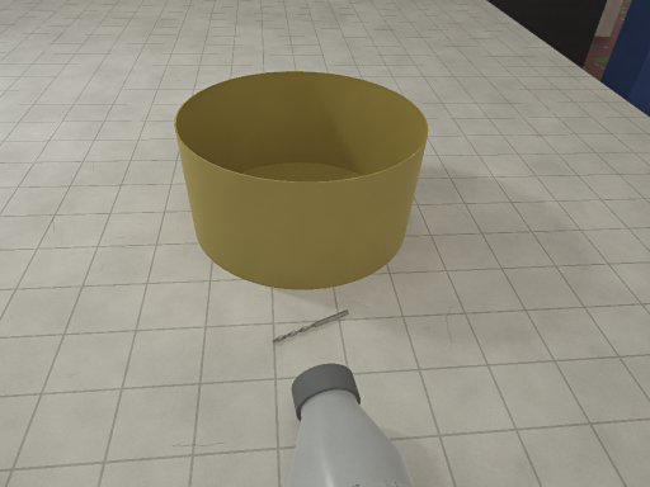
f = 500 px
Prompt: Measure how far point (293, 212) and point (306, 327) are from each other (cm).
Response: 6.8

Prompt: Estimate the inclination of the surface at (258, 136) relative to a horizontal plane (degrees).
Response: 88

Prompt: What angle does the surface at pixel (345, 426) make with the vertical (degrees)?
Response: 68

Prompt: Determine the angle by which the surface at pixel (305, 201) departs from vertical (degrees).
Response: 2

